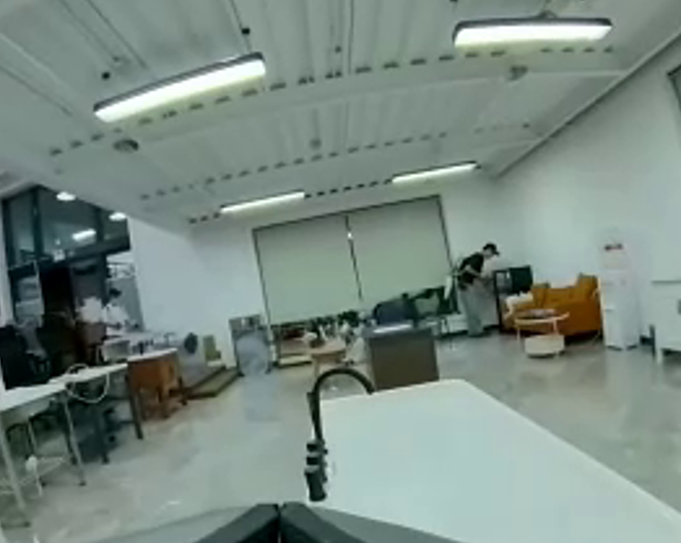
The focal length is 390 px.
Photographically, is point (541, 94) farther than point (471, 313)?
No

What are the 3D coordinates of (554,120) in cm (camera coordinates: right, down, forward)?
(274.5, -195.7, 474.1)

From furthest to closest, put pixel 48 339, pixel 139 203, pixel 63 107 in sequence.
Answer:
pixel 139 203 > pixel 48 339 > pixel 63 107

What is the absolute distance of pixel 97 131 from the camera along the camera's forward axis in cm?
308.4

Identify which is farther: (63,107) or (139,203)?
(139,203)

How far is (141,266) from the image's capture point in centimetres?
542.8

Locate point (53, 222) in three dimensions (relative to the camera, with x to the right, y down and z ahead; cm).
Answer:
(-443.0, -89.4, 521.8)

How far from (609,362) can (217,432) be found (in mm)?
3917

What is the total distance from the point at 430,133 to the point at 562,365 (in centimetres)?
320.3

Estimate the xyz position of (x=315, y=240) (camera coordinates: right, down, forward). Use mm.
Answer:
(-345, -450, 5622)

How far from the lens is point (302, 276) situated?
18.294ft

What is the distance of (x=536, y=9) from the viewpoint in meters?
2.67

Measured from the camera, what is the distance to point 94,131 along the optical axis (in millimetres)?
3074

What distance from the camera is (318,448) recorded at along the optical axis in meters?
1.06

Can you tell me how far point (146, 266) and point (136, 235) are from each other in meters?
0.52

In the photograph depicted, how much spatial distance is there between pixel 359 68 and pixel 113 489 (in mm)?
3811

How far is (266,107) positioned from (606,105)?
369.7 centimetres

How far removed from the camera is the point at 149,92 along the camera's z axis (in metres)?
2.25

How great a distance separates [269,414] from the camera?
3761 millimetres

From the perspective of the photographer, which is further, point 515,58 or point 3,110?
point 515,58

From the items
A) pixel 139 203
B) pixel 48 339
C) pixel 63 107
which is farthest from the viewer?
pixel 139 203

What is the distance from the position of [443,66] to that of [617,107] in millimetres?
2157

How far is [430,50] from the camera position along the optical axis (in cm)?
312.9
